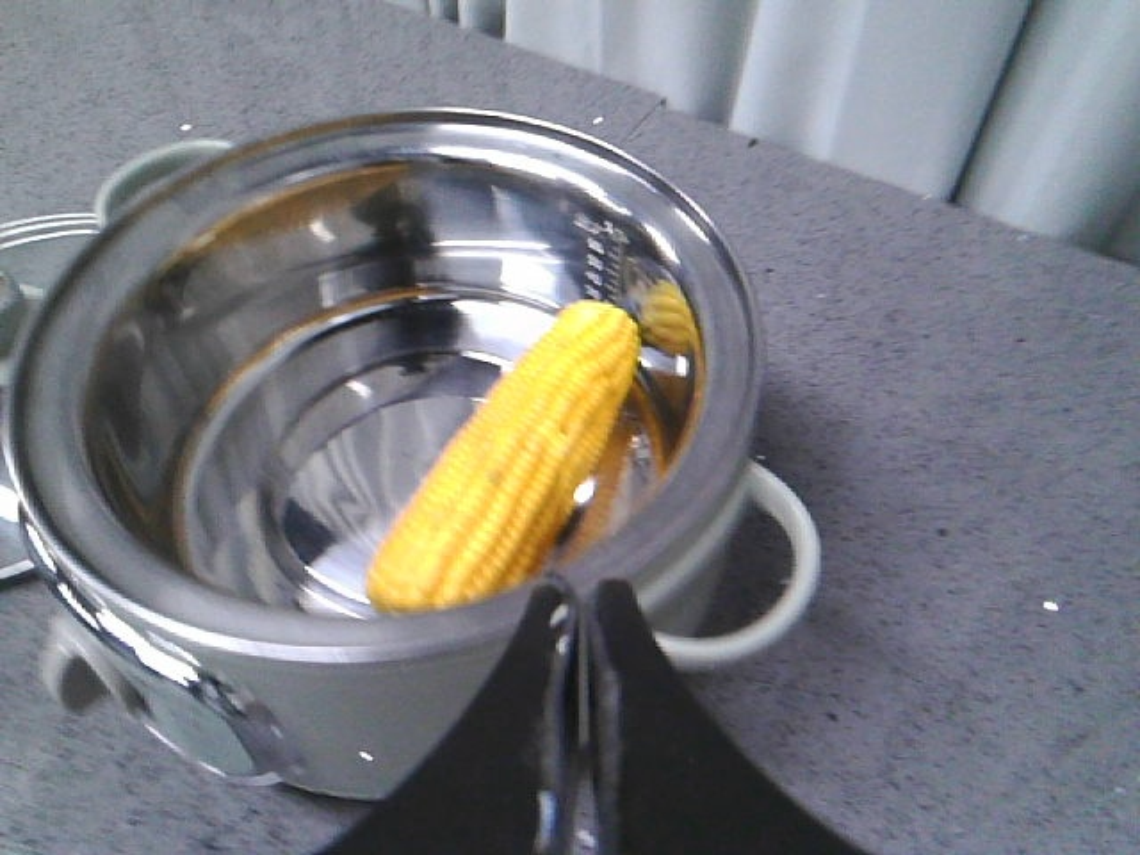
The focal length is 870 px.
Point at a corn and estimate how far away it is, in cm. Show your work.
Location: (485, 517)
Edges: (458, 431), (572, 508)
Size in pixels = √((572 - 458)² + (508 - 431)²) = 138 px
Physical size ≈ 5.0 cm
Distance from the camera = focal length × physical size / size in pixels = 870 × 5.0 / 138 = 31.5 cm
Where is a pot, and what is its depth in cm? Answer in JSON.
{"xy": [246, 373], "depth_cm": 36.8}
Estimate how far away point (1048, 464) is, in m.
0.421
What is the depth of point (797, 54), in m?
0.524
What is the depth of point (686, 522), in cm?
24.4
